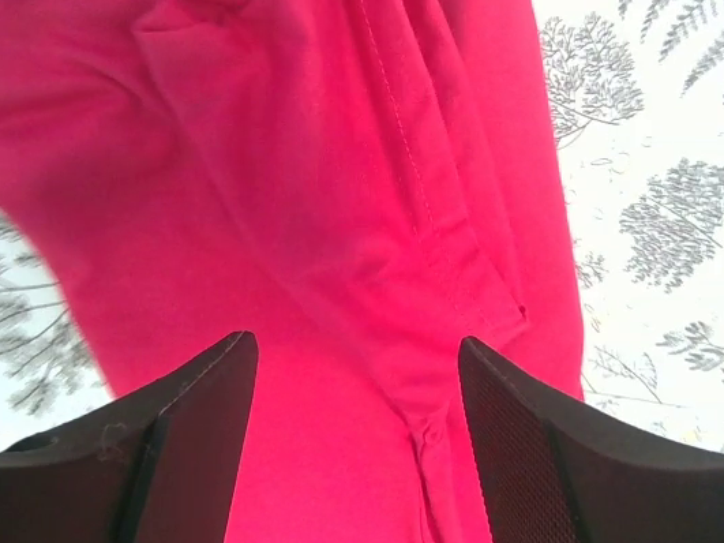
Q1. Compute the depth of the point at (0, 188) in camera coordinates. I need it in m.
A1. about 0.18 m

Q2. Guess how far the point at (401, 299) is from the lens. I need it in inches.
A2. about 8 in

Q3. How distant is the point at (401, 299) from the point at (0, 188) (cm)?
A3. about 15 cm

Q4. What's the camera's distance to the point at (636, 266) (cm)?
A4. about 24 cm

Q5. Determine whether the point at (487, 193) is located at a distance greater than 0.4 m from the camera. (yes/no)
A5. no

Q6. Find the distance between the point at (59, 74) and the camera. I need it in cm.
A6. about 17 cm

